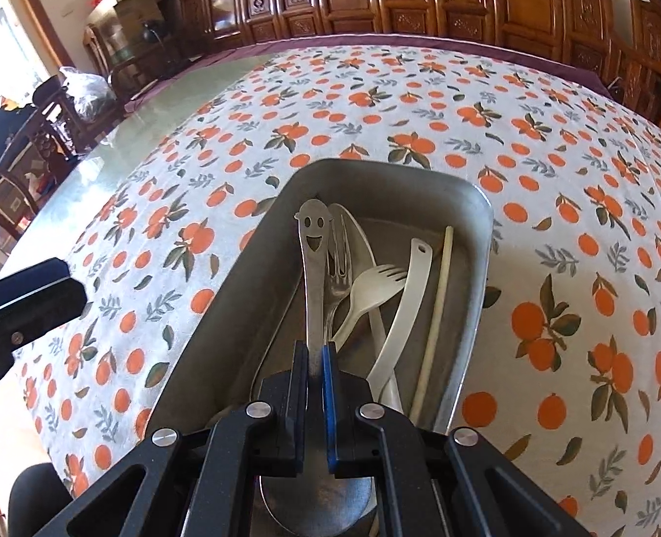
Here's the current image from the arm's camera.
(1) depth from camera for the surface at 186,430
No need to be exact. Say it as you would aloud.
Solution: thirteen centimetres
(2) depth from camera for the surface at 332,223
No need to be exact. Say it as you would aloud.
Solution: seventeen centimetres
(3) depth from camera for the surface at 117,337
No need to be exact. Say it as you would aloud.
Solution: twenty-one centimetres
